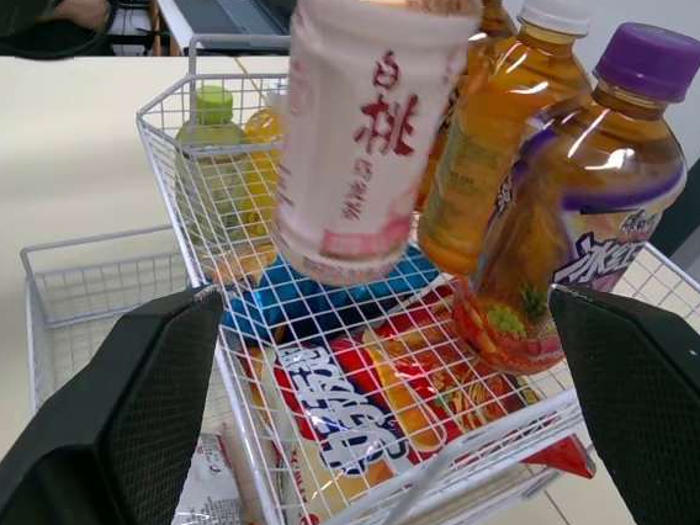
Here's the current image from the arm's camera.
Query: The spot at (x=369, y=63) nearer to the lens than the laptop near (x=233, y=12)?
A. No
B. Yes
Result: B
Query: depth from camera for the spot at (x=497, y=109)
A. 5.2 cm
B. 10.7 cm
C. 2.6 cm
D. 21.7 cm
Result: D
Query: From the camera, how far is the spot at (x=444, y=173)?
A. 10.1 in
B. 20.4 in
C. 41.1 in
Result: A
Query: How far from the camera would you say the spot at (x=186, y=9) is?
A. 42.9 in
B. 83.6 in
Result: A
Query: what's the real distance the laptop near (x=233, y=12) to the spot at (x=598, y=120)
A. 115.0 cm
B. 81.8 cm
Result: A
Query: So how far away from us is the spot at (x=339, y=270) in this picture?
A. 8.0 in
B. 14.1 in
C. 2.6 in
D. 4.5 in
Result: A
